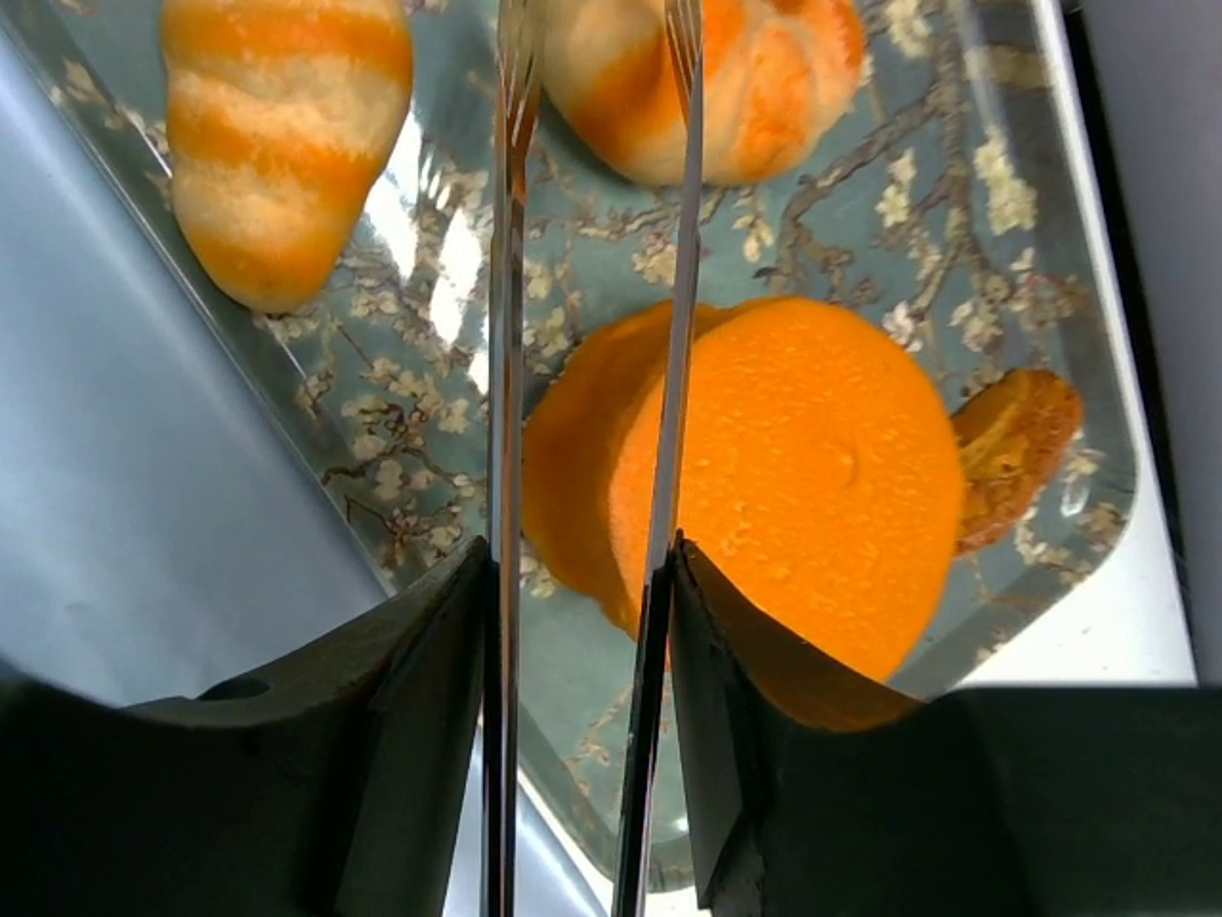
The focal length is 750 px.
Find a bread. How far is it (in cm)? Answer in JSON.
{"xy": [291, 90], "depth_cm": 18.2}
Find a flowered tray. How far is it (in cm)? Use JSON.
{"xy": [930, 218], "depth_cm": 29.6}
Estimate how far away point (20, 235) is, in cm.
19.5
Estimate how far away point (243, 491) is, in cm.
22.7
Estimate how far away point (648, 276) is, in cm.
25.9
